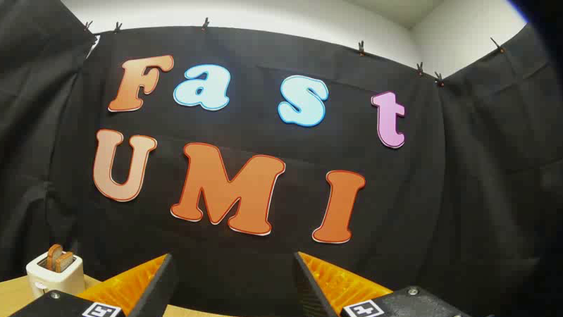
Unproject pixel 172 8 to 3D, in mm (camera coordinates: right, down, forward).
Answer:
(-594, -1066, 1005)

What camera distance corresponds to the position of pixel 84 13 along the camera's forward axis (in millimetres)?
901

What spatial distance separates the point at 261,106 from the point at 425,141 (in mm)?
732

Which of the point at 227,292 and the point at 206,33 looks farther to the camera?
the point at 206,33

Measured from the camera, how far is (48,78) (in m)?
0.62

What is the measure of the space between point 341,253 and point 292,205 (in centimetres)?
29.2

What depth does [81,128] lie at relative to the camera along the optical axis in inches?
30.51

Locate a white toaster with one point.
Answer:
(53, 278)

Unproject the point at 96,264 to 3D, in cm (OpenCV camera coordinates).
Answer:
(-80.5, 56.7, 68.3)

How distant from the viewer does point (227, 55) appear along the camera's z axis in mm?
877

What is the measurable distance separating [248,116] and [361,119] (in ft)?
1.45

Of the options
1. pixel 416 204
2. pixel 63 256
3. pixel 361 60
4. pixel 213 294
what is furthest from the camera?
pixel 361 60

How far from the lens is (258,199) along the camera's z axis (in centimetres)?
78.1

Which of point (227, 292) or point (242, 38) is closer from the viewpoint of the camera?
point (227, 292)

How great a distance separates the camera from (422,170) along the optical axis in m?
0.85

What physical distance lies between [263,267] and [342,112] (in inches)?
28.48

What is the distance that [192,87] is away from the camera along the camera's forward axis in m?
0.84

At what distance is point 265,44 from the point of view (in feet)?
2.96
